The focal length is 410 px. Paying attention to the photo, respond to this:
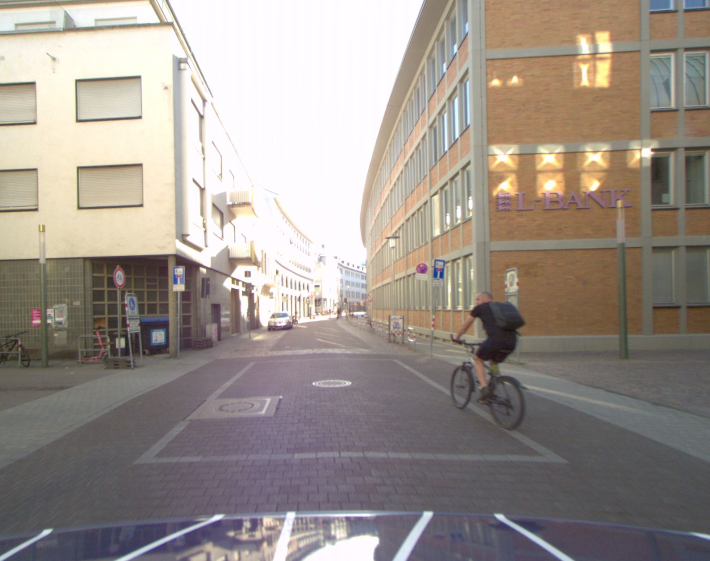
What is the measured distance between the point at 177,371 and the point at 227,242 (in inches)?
464

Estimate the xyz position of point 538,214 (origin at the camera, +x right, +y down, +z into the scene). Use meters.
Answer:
(5.87, -2.11, 14.79)

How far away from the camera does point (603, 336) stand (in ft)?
48.5

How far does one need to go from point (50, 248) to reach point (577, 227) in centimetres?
1801

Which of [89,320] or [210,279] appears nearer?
[89,320]

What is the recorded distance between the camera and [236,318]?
25628 millimetres

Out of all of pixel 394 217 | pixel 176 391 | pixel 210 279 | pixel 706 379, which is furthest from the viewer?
pixel 394 217

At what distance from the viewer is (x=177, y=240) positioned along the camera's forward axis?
1352cm

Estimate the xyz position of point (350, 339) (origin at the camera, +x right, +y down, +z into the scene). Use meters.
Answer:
(-0.40, 3.23, 22.21)

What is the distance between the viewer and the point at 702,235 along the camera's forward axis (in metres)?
15.3

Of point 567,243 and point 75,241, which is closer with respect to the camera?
point 75,241

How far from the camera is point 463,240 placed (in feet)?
51.9

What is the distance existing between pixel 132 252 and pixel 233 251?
9.15 m

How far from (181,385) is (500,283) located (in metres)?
10.7

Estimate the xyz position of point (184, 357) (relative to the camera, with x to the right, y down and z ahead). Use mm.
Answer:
(-6351, 2842, 14029)

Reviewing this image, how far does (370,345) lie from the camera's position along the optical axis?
62.3 feet

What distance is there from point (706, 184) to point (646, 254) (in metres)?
3.14

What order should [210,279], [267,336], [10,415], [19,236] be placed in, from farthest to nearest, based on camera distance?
[267,336] → [210,279] → [19,236] → [10,415]

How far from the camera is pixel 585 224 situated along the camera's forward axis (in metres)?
14.9

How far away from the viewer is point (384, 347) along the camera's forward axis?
1816cm

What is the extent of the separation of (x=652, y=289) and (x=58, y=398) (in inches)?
688

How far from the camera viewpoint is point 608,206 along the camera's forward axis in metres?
15.1

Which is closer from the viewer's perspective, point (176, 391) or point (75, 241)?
point (176, 391)
